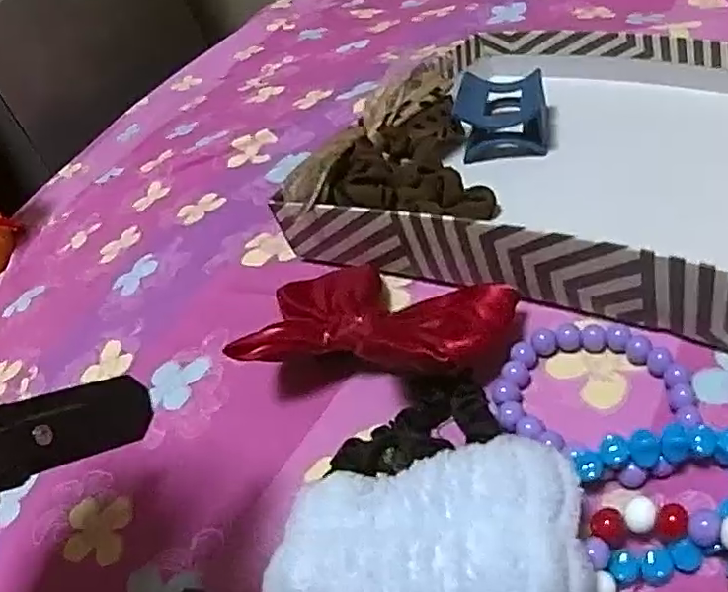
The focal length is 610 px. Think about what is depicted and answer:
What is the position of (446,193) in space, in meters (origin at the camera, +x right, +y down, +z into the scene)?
(0.037, -0.048, 0.277)

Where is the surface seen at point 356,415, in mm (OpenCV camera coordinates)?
(-3, 44, 221)

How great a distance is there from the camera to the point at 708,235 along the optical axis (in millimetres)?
229

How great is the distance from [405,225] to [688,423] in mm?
132

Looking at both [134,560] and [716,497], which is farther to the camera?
[134,560]

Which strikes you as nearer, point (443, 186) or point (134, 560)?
point (134, 560)

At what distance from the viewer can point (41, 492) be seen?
257mm

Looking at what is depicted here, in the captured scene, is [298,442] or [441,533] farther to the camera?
[298,442]

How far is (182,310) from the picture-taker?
0.32m

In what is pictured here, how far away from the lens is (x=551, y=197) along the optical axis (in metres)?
0.28

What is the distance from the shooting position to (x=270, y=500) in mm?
205

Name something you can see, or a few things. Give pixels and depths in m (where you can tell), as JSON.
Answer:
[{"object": "white fluffy band", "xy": [434, 555]}, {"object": "purple bead bracelet", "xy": [592, 382]}, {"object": "red bow", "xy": [379, 323], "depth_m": 0.210}, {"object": "black scrunchie", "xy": [409, 437]}, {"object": "brown scrunchie", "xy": [409, 175], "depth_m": 0.292}]

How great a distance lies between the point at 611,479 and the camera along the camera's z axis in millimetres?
163

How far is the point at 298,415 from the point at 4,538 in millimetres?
169

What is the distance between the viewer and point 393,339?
20.5 cm

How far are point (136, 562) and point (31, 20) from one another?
4.294 feet

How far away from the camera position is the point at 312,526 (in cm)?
14.6

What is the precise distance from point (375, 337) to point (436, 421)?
3.5cm
